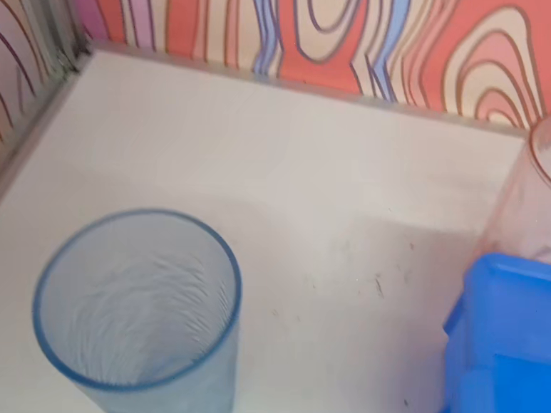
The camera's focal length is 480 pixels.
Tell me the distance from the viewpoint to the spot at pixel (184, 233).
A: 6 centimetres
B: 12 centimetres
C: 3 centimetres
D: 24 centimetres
D
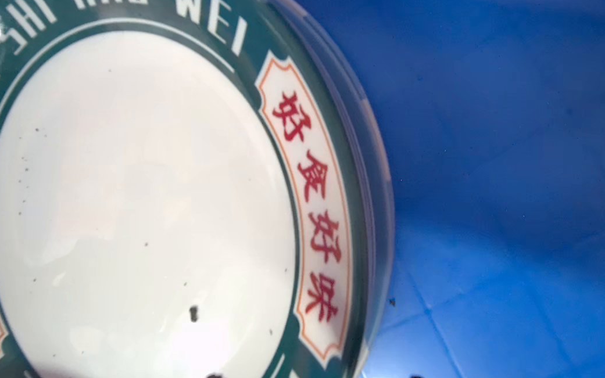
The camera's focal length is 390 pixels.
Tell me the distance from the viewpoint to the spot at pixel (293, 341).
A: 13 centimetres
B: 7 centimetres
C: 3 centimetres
A
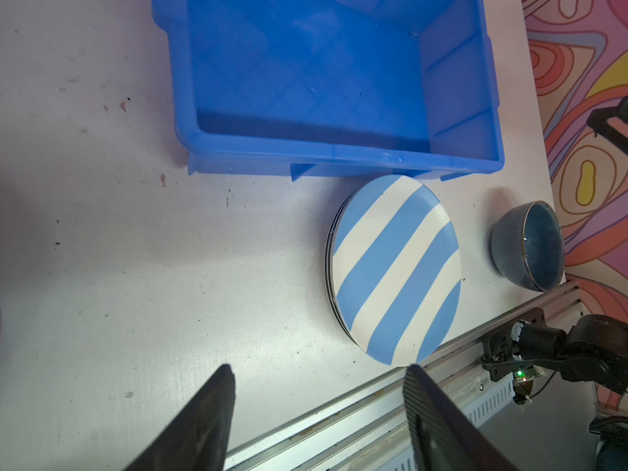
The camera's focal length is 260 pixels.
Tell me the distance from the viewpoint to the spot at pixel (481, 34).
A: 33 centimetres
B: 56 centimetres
A
